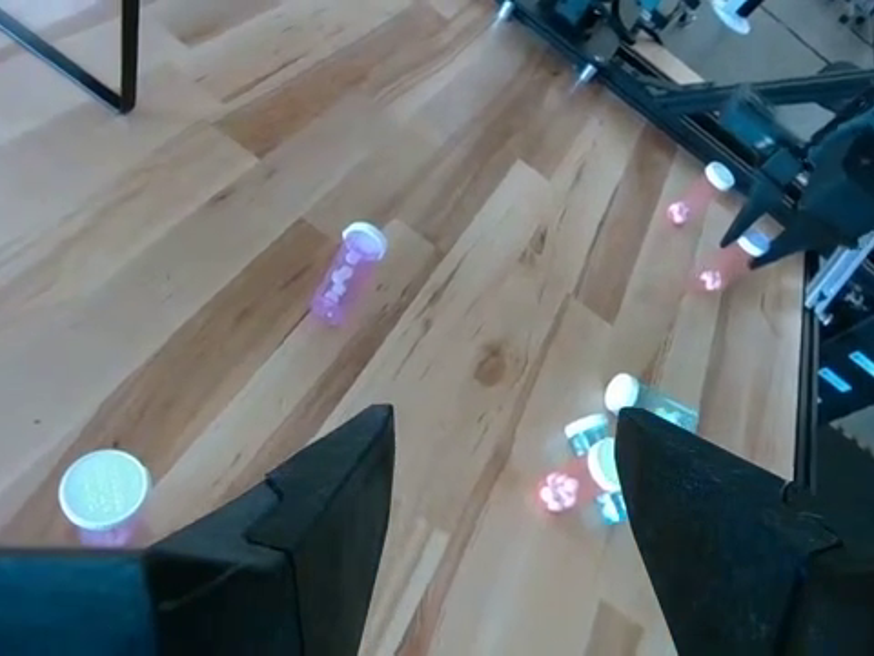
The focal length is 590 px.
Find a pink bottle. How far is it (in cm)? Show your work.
Pixel: (359, 256)
Edges: (324, 321), (372, 225)
Size in the image = √((372 - 324)² + (321 - 225)²) = 107 px
Physical size ≈ 6.5 cm
Depth = focal length × physical size / size in the image = 590 × 6.5 / 107 = 35.8 cm
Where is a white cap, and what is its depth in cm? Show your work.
Pixel: (104, 485)
Edges: (75, 461), (130, 517)
Size in the image = √((130 - 75)² + (517 - 461)²) = 78 px
Physical size ≈ 2.7 cm
Depth = focal length × physical size / size in the image = 590 × 2.7 / 78 = 20.4 cm
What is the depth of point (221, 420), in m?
0.286
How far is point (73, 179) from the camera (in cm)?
31.4
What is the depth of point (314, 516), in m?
0.065
